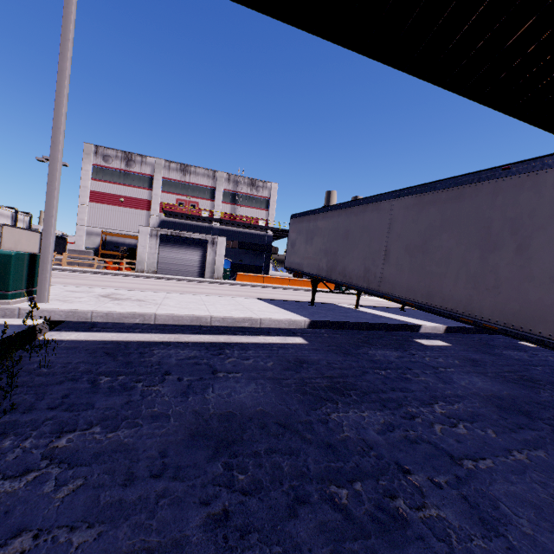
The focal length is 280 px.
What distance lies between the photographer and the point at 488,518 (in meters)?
2.46

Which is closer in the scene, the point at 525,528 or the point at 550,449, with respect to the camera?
the point at 525,528

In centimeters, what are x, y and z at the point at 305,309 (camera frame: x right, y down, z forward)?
(102, 117, 1001)

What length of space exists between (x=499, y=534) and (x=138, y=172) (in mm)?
41891

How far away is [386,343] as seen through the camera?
26.4 ft

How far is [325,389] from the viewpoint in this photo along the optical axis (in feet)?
15.1

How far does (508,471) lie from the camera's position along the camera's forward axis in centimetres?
313

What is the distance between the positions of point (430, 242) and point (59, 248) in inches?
1951

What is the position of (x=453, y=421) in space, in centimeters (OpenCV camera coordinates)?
(258, 213, 406)

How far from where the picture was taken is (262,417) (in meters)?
3.60

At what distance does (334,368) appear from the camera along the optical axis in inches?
221

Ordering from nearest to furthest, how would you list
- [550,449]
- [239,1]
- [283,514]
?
1. [283,514]
2. [550,449]
3. [239,1]

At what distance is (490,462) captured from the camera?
3.24 metres

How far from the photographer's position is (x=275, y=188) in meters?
41.6

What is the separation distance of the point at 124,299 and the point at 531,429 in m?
9.15

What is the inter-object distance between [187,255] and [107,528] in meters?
30.4

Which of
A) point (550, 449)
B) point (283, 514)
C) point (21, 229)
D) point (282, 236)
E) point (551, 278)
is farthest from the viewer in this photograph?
point (282, 236)

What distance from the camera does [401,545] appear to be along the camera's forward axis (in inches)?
83.8

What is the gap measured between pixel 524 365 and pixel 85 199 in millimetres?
41728

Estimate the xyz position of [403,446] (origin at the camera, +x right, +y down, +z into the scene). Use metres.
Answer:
(1.54, 2.05, 3.36)

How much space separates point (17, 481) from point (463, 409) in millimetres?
5620

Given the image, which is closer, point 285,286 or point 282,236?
point 285,286

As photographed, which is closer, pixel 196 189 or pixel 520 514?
pixel 520 514
